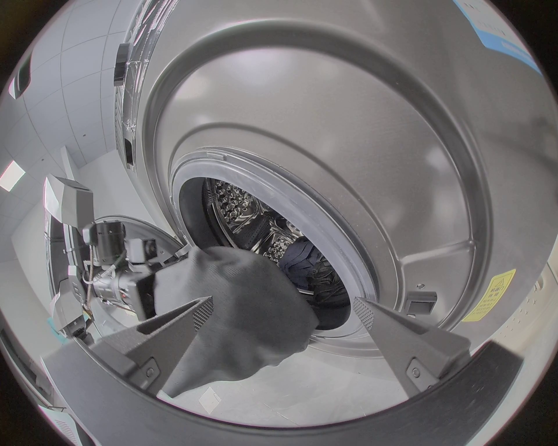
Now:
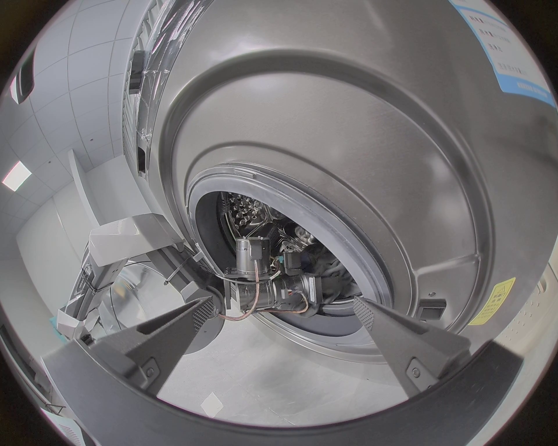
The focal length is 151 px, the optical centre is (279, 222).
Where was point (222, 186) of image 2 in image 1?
[205, 171]
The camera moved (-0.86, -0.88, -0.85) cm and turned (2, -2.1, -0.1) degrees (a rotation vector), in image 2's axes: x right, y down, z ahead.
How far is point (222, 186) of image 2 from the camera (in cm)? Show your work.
Same point in image 1: (205, 171)
Lens distortion: too large to triangulate
Estimated depth ≈ 12.3 cm
